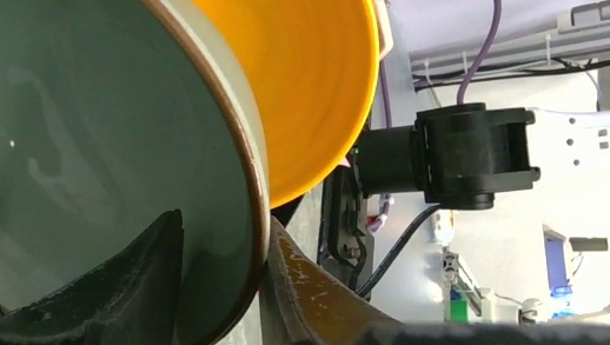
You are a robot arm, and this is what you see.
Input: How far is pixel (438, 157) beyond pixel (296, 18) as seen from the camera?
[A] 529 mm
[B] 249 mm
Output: B
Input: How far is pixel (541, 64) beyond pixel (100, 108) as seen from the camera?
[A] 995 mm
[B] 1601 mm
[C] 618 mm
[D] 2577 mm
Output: C
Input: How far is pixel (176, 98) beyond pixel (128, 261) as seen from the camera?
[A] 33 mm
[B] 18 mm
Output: A
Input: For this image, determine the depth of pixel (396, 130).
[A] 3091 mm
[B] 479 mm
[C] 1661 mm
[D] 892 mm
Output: B
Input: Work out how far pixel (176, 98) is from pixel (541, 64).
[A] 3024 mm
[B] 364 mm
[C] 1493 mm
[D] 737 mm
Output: D
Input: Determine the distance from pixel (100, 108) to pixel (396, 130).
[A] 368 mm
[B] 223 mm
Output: A
